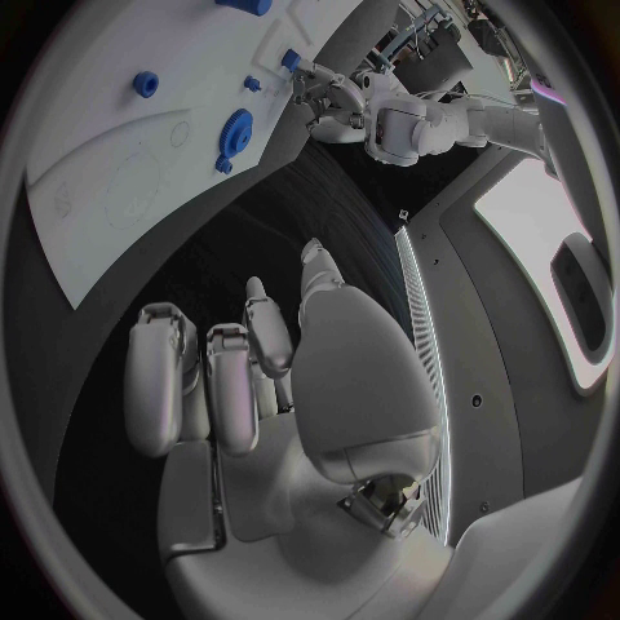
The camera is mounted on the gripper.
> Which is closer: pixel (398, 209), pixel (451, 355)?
Pixel (451, 355) is closer.
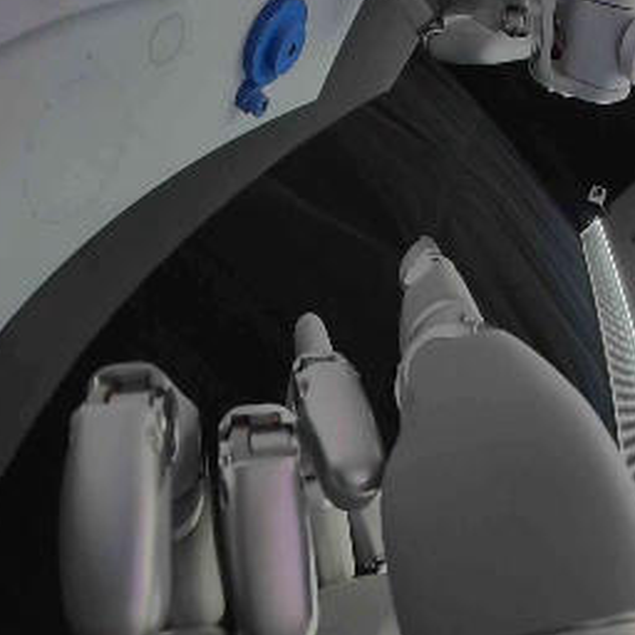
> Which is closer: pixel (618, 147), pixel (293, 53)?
Pixel (293, 53) is closer.
